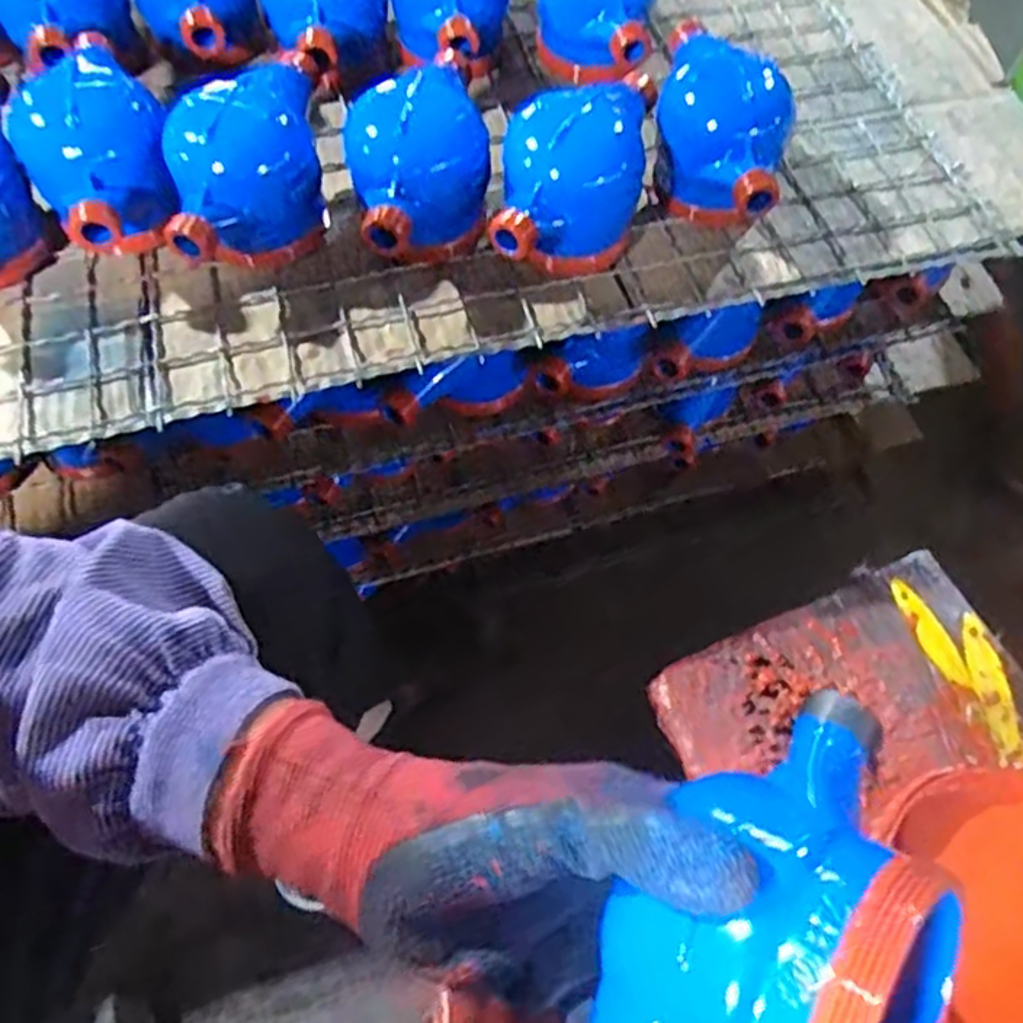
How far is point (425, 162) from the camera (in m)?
0.468
